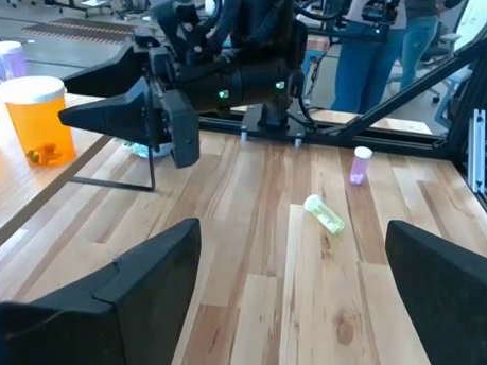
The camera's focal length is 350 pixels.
Prompt: which direction should the robot hand go, and how much, to face the white cap near [32, 89] straight on
(Unit: cm) Digits only. Count right and down as positive.
Response: (-20.5, -2.7)

Prompt: From fingertips to the yellow-green bottle, what's the distance in cm? Digits only.
Response: 38.3

Prompt: Forward distance along the gripper's pointing direction, fingertips to the white cap near [32, 89] in cm? Digits only.
Response: 18.9

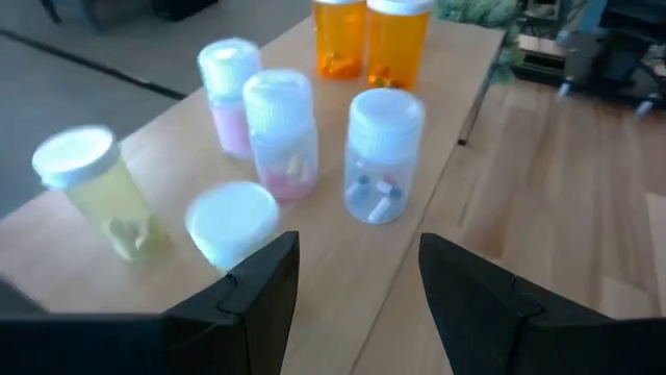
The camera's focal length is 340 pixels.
Prompt: which direction should the robot hand go, and how much, to face the white cap near [75, 156] straight on
(Unit: cm) Digits only. Count right and down as positive.
Response: (-10.5, -2.5)

Prompt: From fingertips to the orange bottle near [399, 17], what's the distance in cm? Digits only.
Response: 17.3

Prompt: Forward distance along the gripper's pointing direction, fingertips to the white cap near [75, 156] in cm? Digits only.
Response: 2.2

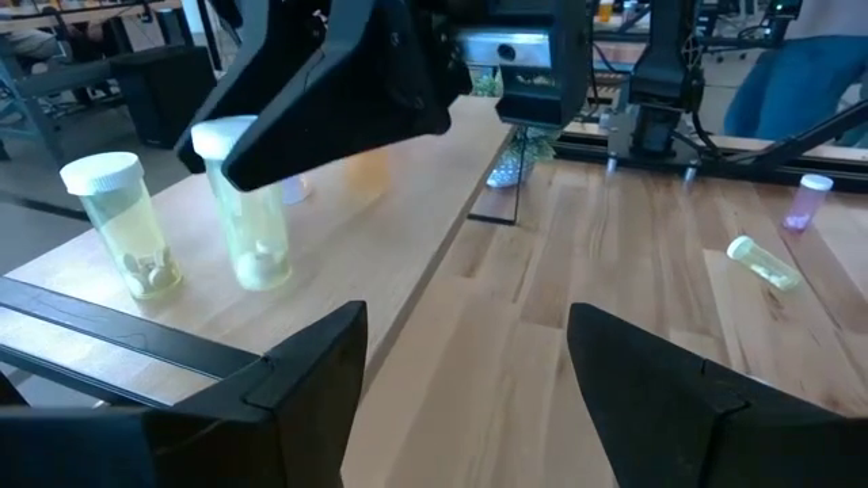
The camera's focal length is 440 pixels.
Prompt: which direction should the robot hand go, and how much, to face the ribbed white cap near [106, 171] straight on
(Unit: cm) Digits only. Use signs: + is right and down.
Response: (-14.2, -2.5)

Prompt: Forward distance along the gripper's pointing direction, fingertips to the ribbed white cap near [106, 171] in cm? Digits only.
Response: 7.6

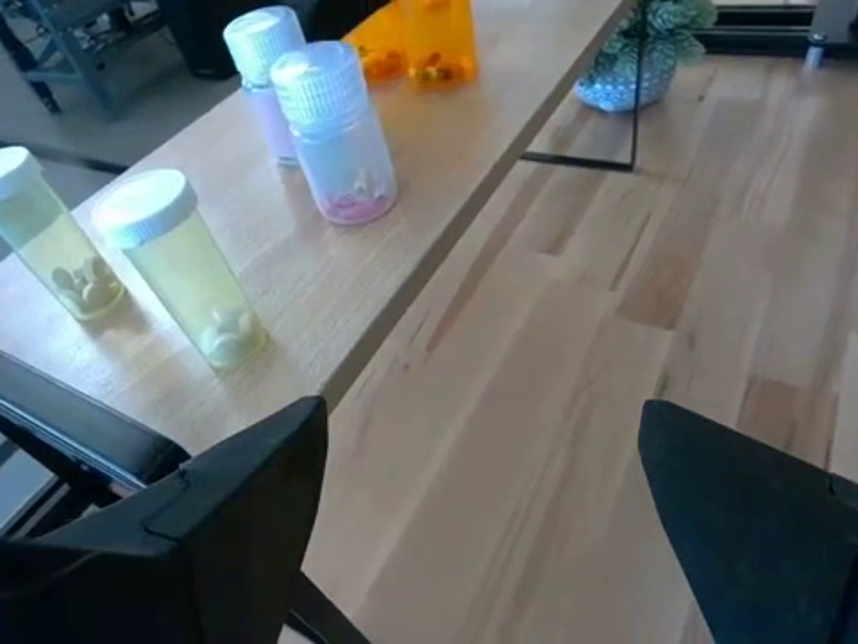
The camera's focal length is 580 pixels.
Prompt: which direction should the robot hand go, and how much, to face the white cap near [147, 204] straight on
(Unit: cm) Digits only. Positive means right and down.
Response: (-8.8, -3.4)

Prompt: Forward distance along the gripper's pointing direction, fingertips to the orange bottle near [442, 43] in cm? Digits only.
Response: 23.0

